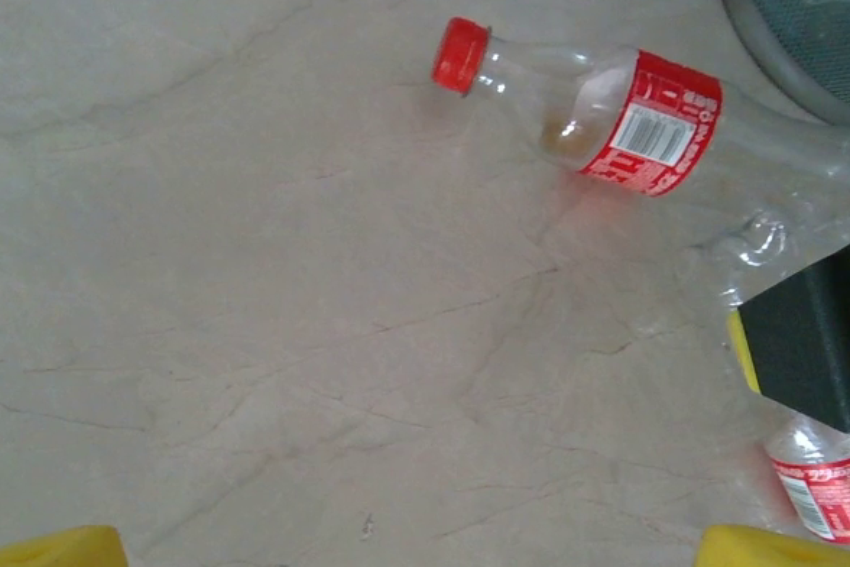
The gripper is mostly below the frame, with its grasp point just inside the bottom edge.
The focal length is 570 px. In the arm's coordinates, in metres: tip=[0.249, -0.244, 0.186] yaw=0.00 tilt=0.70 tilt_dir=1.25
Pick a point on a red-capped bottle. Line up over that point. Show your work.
Red-capped bottle: pixel (603, 109)
Going straight down, the gripper lands at: (311, 494)
Gap right in the picture: about 0.122 m
Gap up in the picture: about 0.170 m
Picture right, in the arm's axes = (cos(yaw), sin(yaw)) = (cos(0.00), sin(0.00)) = (1.000, 0.000)
Picture up, in the arm's axes = (-sin(yaw), cos(yaw)) = (0.000, 1.000)
Move = gap right * picture right + gap up * picture up = 0.122 * (1.000, 0.000) + 0.170 * (0.000, 1.000) = (0.122, 0.170) m
New position = tip + move = (0.249, -0.244) + (0.122, 0.170) = (0.371, -0.074) m
Length of the move = sqrt(0.122^2 + 0.170^2) = 0.209 m
Lined up to begin with (within 0.02 m)? 0.209 >= 0.02, so no
